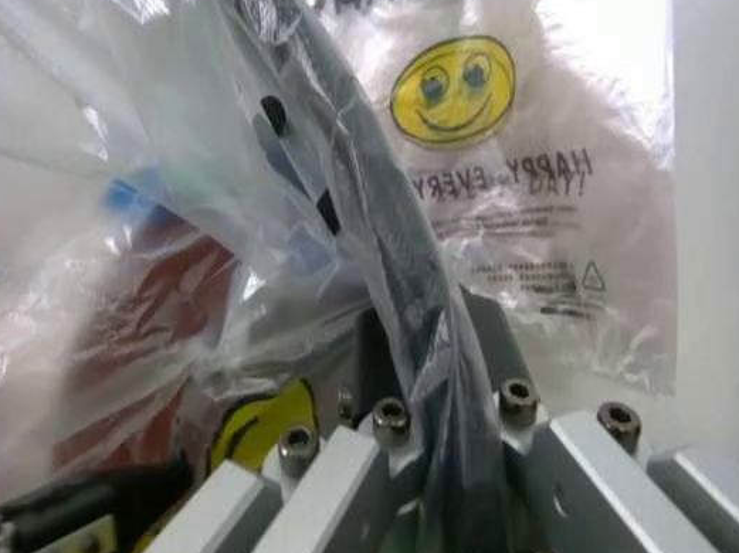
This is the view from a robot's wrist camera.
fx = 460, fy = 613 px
Query: Guess how far point x=639, y=165 is from the lens. Use metres. Just the number.
Result: 0.291
Query: distance point x=424, y=170 and point x=707, y=332
Use metres. Just the number.
Result: 0.281
Query: Which one's nearer, point x=708, y=396 or point x=475, y=71?
Result: point x=475, y=71
Query: depth of point x=454, y=223
Use metres. Just the number.
Result: 0.399
Query: how far is point x=475, y=71 from point x=392, y=17 in real life
Use metres. Just the number.
Result: 0.079
Query: Guess how far point x=707, y=332 is from the lens. Use metres. Just the number.
Result: 0.417
Query: Range to point x=392, y=17? Use metres. Just the number.
Result: 0.390
Query: How long would a straight line from point x=708, y=396 to point x=639, y=165 be? Use metres. Just the number.
Result: 0.247
